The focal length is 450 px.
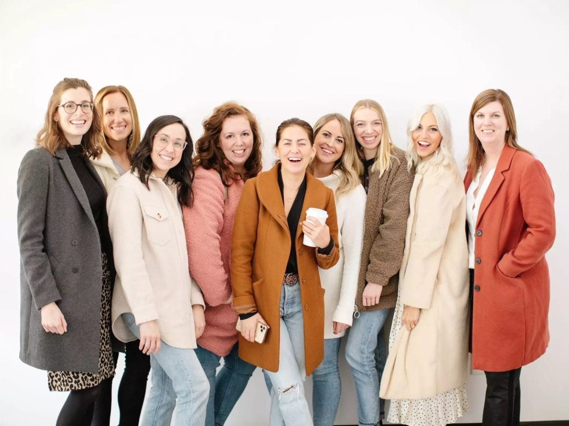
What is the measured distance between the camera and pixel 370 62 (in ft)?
9.72

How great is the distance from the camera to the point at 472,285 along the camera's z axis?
255 centimetres

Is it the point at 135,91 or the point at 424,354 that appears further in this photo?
the point at 135,91

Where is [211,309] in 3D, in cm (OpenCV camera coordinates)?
(-38, 50, 232)

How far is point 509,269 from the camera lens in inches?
88.8

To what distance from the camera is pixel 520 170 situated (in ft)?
7.51

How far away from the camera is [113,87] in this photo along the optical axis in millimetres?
2509

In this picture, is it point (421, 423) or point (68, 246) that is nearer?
point (68, 246)

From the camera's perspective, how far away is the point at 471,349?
8.39 feet

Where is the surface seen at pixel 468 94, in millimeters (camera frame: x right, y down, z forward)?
(1240, -800, 3005)

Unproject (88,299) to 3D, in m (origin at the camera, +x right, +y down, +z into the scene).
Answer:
(-0.84, 0.37, 1.93)

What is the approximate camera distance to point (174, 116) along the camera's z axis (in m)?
2.15

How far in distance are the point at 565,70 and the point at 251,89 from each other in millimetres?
2122

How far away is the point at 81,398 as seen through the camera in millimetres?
1978

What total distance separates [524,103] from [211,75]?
2106mm

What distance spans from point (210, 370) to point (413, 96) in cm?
213

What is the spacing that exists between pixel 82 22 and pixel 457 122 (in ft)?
8.35

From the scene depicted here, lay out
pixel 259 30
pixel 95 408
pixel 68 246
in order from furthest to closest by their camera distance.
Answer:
pixel 259 30 → pixel 95 408 → pixel 68 246

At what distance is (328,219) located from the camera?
2.22m

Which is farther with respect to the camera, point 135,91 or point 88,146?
point 135,91

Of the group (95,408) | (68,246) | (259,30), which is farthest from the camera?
(259,30)

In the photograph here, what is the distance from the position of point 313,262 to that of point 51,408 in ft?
7.32

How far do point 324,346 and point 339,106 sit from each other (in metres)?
1.54
